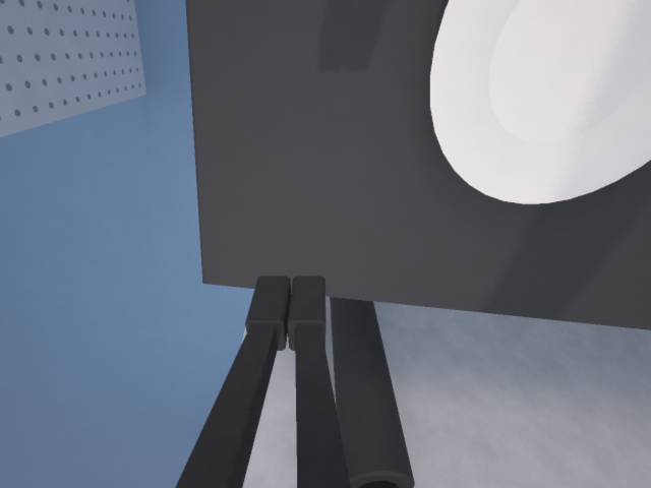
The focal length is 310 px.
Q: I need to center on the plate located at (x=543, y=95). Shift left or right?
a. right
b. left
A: a.
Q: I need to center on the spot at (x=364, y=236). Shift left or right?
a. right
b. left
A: a.
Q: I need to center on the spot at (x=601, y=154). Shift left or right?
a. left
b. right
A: b.
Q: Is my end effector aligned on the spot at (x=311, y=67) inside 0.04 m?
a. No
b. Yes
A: a.
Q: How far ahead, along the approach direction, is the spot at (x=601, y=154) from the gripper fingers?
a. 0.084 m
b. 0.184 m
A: a.
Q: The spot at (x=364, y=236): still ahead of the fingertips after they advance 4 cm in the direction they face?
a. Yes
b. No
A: a.
